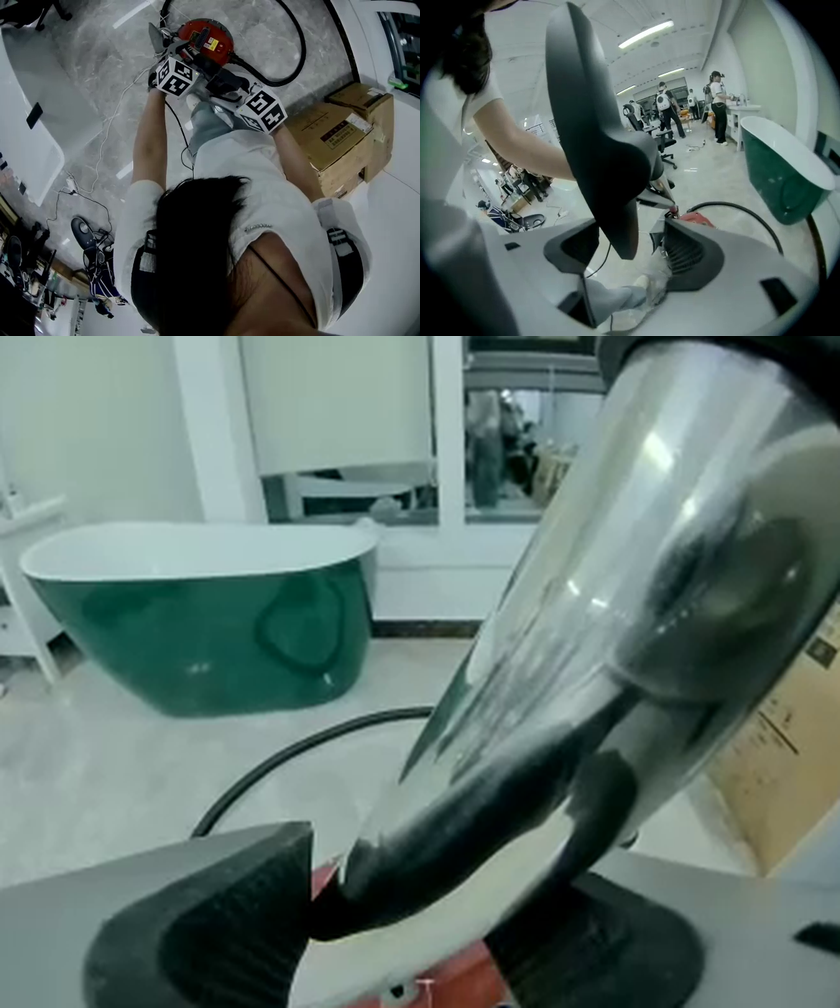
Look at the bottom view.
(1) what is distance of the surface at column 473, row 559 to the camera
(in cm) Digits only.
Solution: 148.4
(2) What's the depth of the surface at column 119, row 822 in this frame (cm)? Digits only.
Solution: 86.2
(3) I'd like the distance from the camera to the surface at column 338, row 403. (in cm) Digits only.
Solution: 130.2
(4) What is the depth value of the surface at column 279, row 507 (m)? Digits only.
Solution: 1.801
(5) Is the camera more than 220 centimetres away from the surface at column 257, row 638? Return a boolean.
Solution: False
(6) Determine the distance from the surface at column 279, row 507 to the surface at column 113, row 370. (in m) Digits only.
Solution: 1.065
